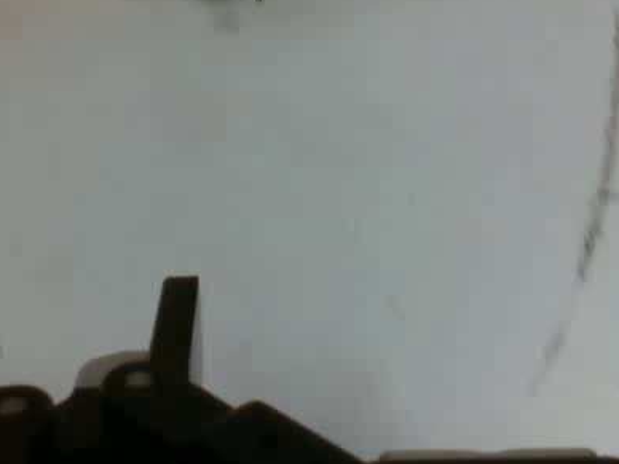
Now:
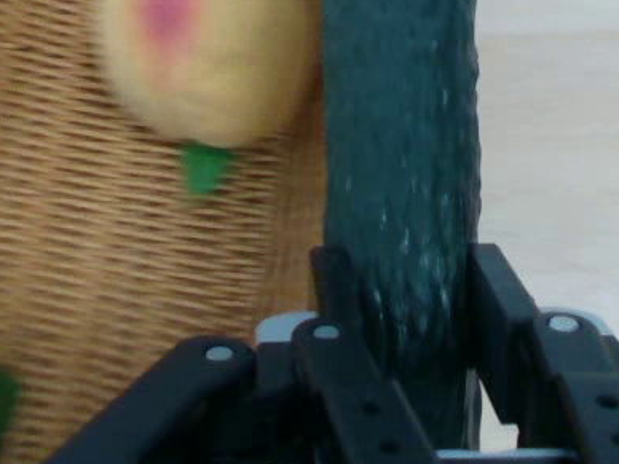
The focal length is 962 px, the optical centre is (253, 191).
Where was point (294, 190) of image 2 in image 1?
out of view
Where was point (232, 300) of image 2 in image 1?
out of view
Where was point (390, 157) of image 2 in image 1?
out of view
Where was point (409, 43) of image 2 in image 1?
out of view
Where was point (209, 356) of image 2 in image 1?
on the gripper
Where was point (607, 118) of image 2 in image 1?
out of view
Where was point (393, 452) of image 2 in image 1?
on the gripper
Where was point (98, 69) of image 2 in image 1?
out of view
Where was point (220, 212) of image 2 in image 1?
out of view
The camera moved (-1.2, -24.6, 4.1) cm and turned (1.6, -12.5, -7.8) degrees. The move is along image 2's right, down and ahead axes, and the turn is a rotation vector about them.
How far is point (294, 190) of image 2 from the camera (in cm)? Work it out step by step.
Same point in image 1: out of view, so can't triangulate
Estimated depth ≈ 37.0 cm
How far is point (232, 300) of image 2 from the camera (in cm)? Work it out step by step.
Same point in image 1: out of view, so can't triangulate
Estimated depth ≈ 36.3 cm
